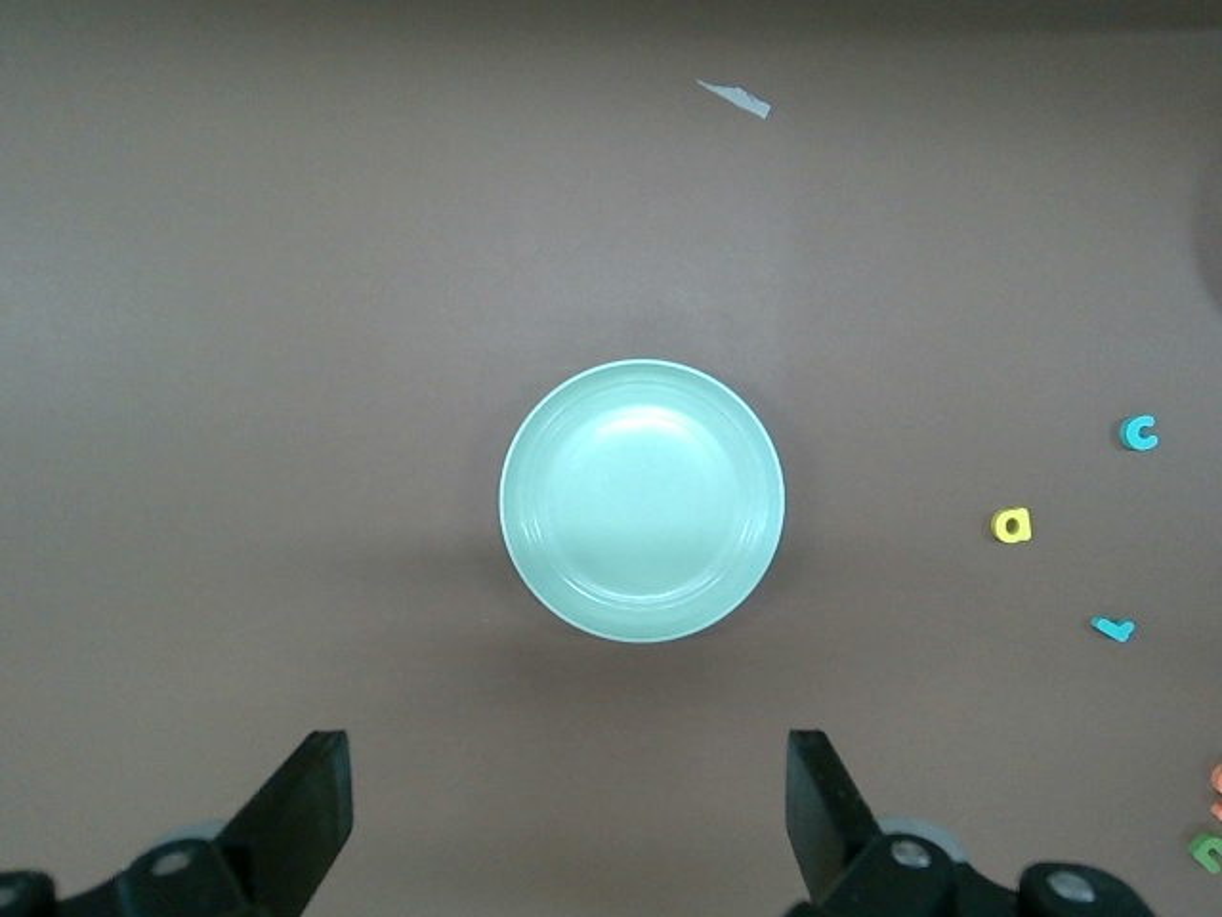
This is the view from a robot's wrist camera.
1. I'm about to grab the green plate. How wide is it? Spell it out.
twenty centimetres
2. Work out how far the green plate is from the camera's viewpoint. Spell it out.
fifty-three centimetres
